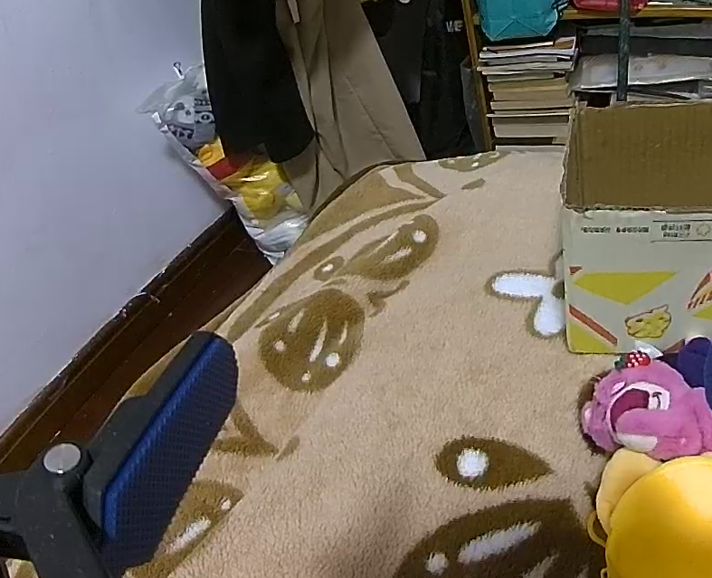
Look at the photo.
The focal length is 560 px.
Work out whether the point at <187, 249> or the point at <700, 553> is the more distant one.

point at <187, 249>

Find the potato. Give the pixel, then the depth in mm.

Not in the image

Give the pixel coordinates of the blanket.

<345, 490>

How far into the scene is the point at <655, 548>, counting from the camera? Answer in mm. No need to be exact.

197

